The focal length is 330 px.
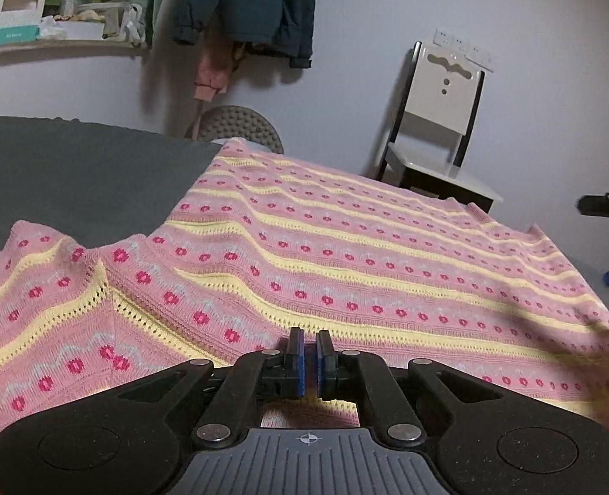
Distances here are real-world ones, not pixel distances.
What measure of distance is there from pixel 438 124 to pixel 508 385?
1431mm

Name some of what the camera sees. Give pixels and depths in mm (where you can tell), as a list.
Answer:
- pink knit sweater (374, 263): 238 mm
- dark jacket (248, 2): 861 mm
- shelf (48, 45)
- white chair (441, 106): 1278 mm
- round woven stool (239, 126): 1424 mm
- dark grey bed (69, 176): 241 mm

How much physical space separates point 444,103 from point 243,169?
4.253 feet

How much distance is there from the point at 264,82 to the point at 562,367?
4.911ft

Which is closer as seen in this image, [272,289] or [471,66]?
[272,289]

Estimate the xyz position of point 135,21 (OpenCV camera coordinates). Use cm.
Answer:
(-56.9, -76.9, 79.8)

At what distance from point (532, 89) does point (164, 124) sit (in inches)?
72.10

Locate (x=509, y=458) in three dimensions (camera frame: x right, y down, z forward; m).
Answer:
(0.039, 0.040, 0.044)

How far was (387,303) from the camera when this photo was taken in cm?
20.1

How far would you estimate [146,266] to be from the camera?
146 millimetres

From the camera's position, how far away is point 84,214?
20.1 cm

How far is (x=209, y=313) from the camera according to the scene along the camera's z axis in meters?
0.14

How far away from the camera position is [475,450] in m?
0.05

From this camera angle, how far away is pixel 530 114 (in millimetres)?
1291

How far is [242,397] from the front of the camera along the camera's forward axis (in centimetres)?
7.5

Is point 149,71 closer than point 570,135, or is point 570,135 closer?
point 149,71

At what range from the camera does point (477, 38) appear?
1.17m

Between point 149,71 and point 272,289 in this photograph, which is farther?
point 149,71
